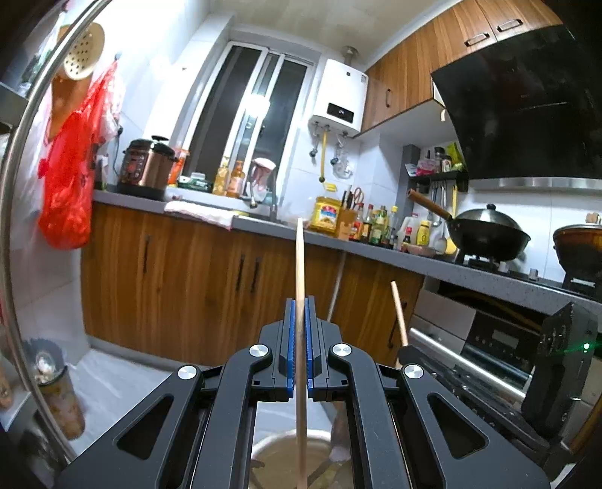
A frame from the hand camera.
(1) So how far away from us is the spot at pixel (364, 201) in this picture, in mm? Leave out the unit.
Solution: 1386
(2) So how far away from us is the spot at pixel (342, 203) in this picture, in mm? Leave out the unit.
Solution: 1432
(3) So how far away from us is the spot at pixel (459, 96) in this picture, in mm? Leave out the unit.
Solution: 701
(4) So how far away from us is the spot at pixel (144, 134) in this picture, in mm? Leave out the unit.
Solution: 1029
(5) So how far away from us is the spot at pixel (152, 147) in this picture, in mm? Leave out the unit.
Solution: 830
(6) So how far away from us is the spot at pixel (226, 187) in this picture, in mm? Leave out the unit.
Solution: 1401
